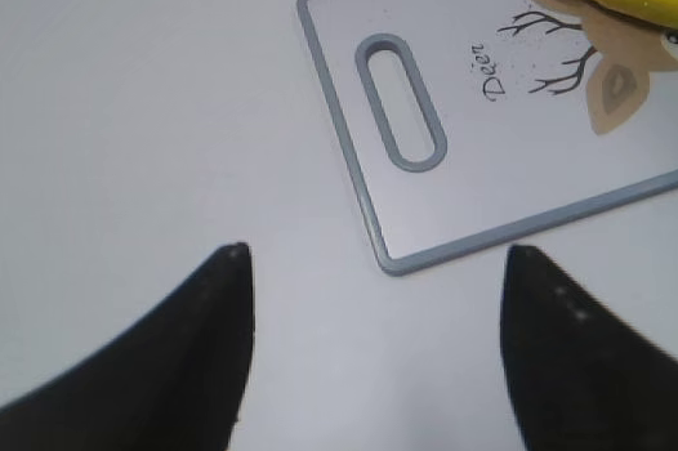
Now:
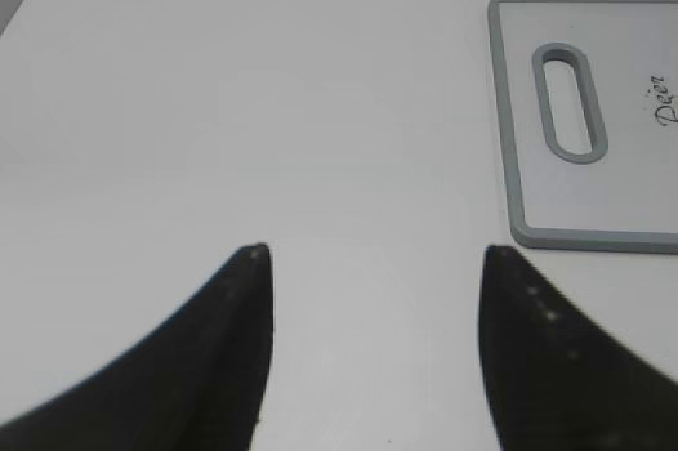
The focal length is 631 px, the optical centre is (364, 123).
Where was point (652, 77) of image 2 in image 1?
[473, 48]
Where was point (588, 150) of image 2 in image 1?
[431, 151]
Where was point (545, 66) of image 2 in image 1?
[370, 63]
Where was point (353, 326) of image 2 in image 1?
[256, 424]
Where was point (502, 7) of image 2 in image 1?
[310, 5]
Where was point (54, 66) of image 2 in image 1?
out of view
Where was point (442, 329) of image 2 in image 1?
[339, 394]
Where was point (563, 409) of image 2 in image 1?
on the gripper
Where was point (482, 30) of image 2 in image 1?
[298, 35]
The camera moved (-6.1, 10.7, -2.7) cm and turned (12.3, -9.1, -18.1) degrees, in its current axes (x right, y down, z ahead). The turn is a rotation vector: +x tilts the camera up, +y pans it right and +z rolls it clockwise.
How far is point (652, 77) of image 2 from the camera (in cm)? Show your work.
Same point in image 1: (473, 48)
Lens distortion: small
With the camera's turn undone = (473, 48) rotated by (-12.3, 9.1, 18.1) degrees = (577, 237)
Disparity in y = 237 − 77 = 160 px
Pixels from centre = 237 − 123 = 114 px
Depth = (focal length × move down − pixels from centre × move ahead) / disparity = (631 × 10.7 − 114 × (-2.7)) / 160 = (6751.7 − (-307.8)) / 160 = 7059.5 / 160 = 44.1 cm
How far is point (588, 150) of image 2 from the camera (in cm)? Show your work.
Same point in image 1: (431, 151)
Lens distortion: small
With the camera's turn undone = (431, 151) rotated by (-12.3, 9.1, 18.1) degrees = (503, 329)
Disparity in y = 329 − 150 = 179 px
Pixels from centre = 329 − 123 = 206 px
Depth = (focal length × move down − pixels from centre × move ahead) / disparity = (631 × 10.7 − 206 × (-2.7)) / 179 = (6751.7 − (-556.2)) / 179 = 7307.9 / 179 = 40.8 cm
